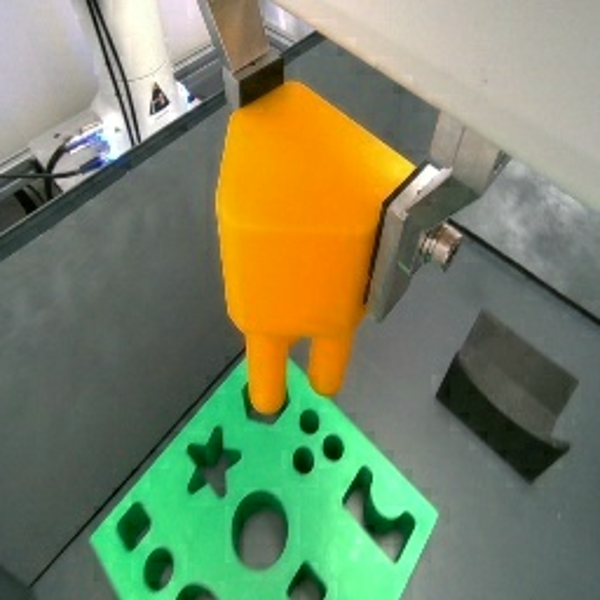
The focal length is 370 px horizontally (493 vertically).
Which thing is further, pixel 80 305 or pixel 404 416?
pixel 404 416

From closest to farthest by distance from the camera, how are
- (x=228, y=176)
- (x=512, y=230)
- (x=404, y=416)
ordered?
1. (x=228, y=176)
2. (x=404, y=416)
3. (x=512, y=230)

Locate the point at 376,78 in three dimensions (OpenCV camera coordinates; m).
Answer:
(0.137, -0.276, 0.599)

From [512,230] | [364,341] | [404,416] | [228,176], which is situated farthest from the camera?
[512,230]

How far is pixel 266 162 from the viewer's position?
12.8 cm

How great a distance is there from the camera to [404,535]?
370 mm

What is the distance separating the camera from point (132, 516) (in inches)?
13.91

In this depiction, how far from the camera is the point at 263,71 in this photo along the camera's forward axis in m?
0.14

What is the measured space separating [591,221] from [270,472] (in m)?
0.49

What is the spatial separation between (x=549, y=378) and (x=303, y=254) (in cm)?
44.5

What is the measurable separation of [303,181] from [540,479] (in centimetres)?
43.0

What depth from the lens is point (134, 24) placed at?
1.585 feet

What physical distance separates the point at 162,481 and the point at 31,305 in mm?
178

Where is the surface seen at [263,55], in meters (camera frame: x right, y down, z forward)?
(-0.012, -0.074, 0.145)

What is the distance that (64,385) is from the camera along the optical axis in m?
0.37

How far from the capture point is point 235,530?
0.35 m

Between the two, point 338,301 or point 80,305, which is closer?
point 338,301

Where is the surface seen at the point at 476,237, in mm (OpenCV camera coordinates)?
(289, -76, 574)

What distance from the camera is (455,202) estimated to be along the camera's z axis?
100 mm

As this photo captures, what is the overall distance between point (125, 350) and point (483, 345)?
43.5 centimetres

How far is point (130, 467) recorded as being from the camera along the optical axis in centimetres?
40.5

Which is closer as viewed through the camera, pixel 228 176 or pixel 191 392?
pixel 228 176

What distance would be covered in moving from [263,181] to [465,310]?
0.47m
